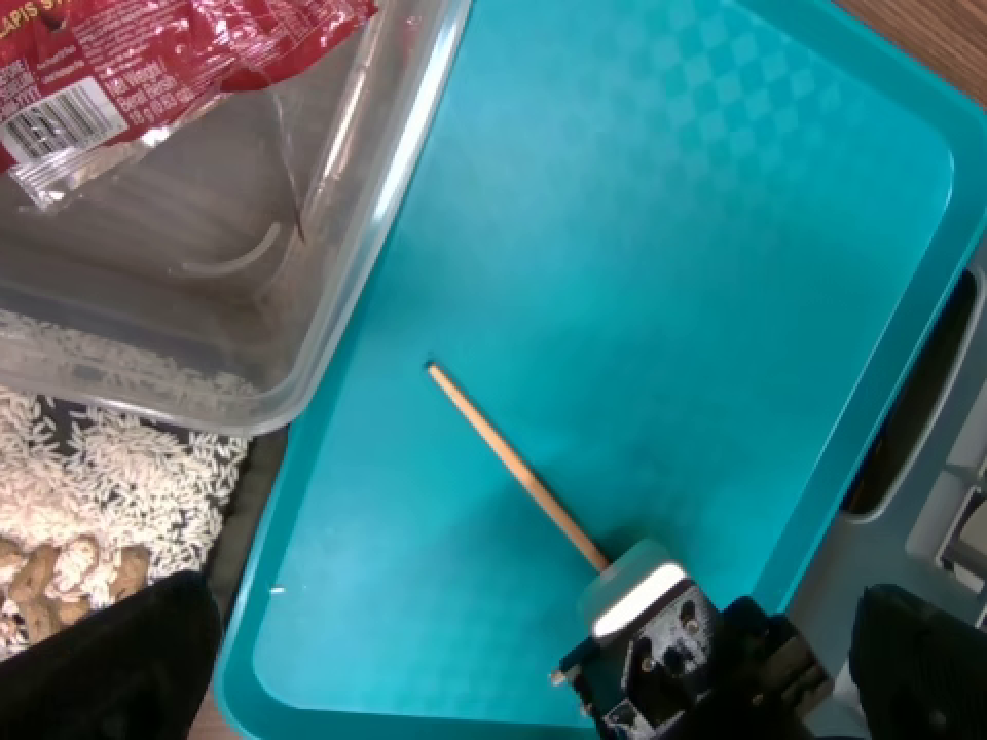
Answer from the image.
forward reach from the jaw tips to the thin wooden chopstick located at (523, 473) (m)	0.20
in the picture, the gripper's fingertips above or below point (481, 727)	above
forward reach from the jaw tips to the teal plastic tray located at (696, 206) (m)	0.25
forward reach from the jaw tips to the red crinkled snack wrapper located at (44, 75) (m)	0.14
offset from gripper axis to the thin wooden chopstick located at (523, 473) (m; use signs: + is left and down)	(0.01, 0.12)
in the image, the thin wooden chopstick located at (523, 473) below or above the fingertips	above
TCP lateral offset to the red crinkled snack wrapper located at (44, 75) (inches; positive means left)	6
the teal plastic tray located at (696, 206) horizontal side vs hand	right
